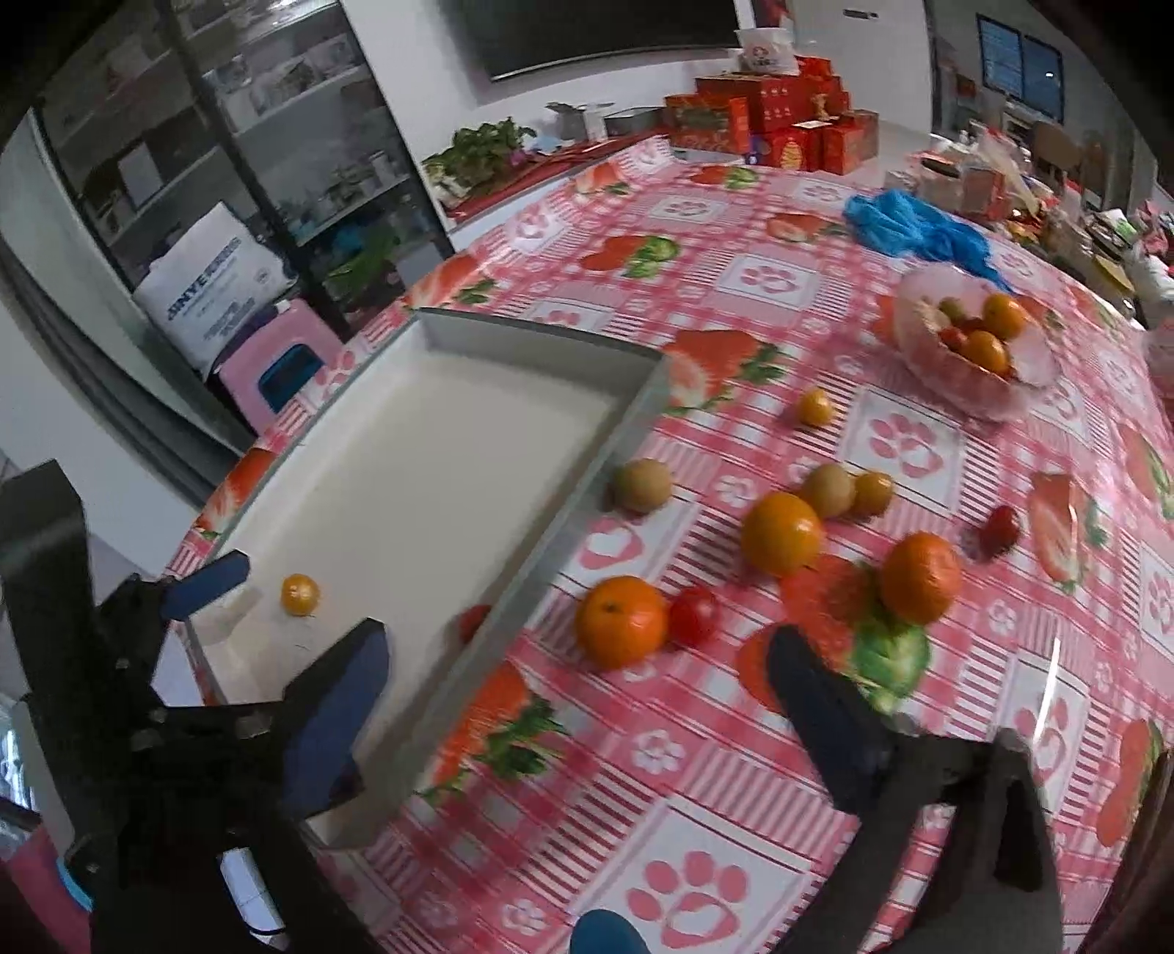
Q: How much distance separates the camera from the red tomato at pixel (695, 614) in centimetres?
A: 16.8
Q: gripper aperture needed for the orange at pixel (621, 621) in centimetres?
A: 3.7
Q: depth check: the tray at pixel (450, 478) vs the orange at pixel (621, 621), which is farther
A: tray
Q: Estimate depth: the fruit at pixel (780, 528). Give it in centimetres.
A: 16.7
